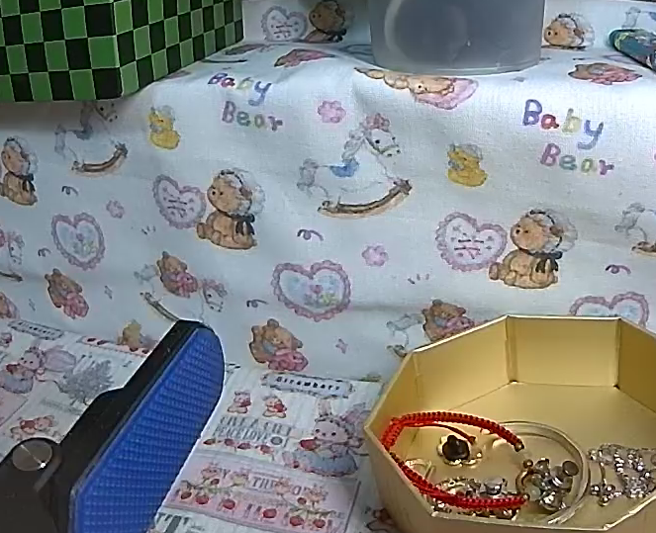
lens-to-spot at (637, 473) distance ... 199 mm
lens-to-spot at (467, 205) distance ... 236 mm
closer: the spot at (87, 297) or the spot at (485, 410) ... the spot at (485, 410)
depth reading for the spot at (563, 403) ... 248 mm
front-most of the spot at (466, 210), the spot at (4, 115) ... the spot at (466, 210)
the spot at (467, 205) distance from the spot at (485, 410) ... 91 mm
